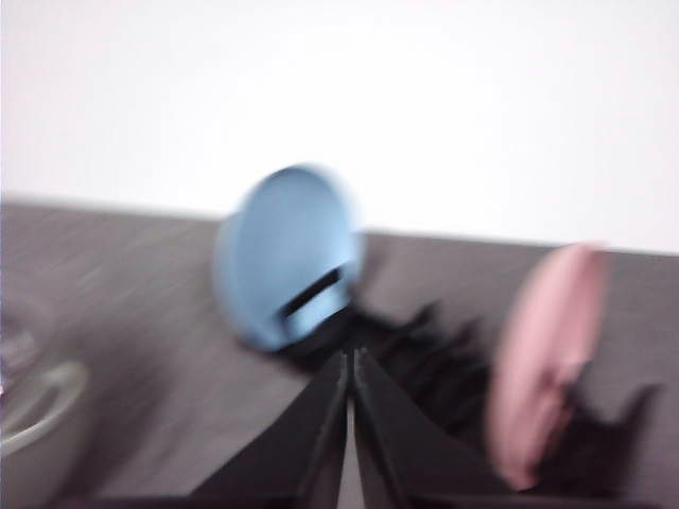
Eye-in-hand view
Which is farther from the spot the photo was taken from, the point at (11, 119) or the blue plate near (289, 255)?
The point at (11, 119).
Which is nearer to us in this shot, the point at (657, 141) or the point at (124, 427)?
The point at (124, 427).
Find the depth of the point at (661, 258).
0.685 m.
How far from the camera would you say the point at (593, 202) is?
0.685 m.
